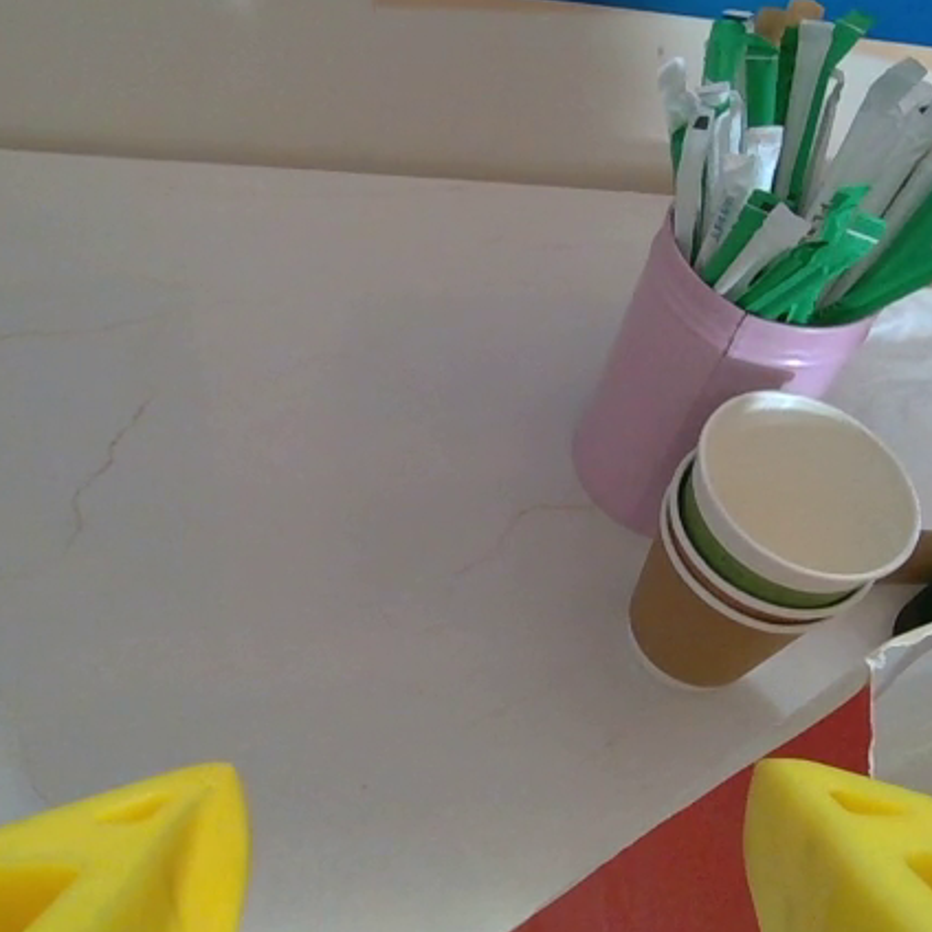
Is the gripper currently to the right of the pink holder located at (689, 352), so that it must move left? True or false?
false

How far from the camera would you say the pink holder is?
372 mm

